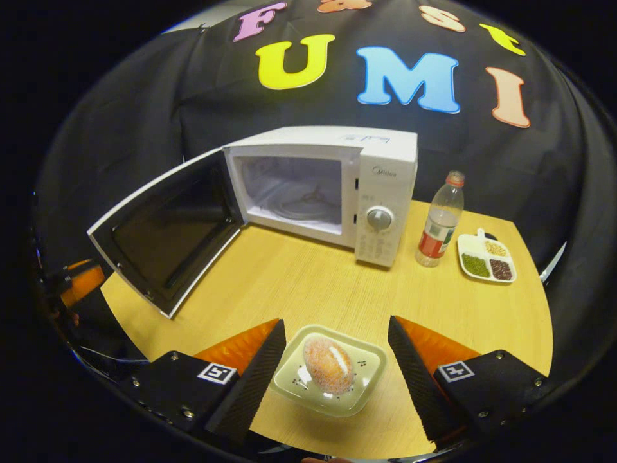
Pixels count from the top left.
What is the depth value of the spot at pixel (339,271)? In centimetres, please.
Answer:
38.0 cm
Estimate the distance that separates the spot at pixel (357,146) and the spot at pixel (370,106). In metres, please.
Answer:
0.401 m
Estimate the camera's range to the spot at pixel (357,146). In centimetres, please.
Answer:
27.8 cm
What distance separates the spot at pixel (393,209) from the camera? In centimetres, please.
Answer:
27.9 cm
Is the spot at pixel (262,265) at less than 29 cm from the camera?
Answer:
No
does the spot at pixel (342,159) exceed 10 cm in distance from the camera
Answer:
Yes
